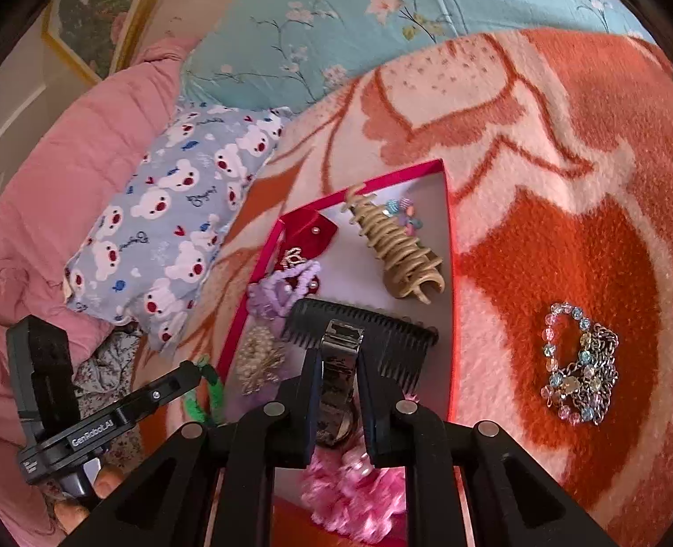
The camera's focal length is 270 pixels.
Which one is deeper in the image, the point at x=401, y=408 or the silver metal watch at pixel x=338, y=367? the silver metal watch at pixel x=338, y=367
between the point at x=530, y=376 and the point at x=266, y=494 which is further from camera the point at x=530, y=376
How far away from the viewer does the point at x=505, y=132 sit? about 21.9 centimeters
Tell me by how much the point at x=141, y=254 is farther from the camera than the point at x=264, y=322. about 11.4 centimeters
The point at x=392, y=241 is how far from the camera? about 16.7 centimeters
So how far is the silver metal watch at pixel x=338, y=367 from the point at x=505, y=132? about 28.0 centimeters
